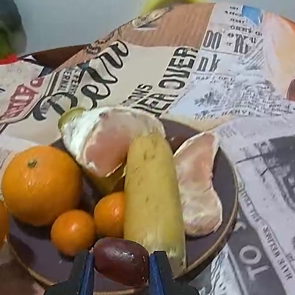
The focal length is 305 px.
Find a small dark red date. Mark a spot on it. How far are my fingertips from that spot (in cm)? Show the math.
Where the fingertips would meet: pixel (120, 271), depth ≈ 12.9 cm
Small dark red date: pixel (121, 255), depth ≈ 11.8 cm
Forward = object depth - fingertip depth = 11.8 - 12.9 = -1.1 cm
Right of the fingertips ≈ 0.0 cm
Down from the fingertips ≈ -1.0 cm
Straight-line distance = √(forward² + right² + down²) = √((-1.1)² + 0.0² + (-1.0)²) = 1.5 cm
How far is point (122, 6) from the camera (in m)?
1.324
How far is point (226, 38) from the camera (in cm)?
49.1
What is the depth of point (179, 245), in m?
0.161
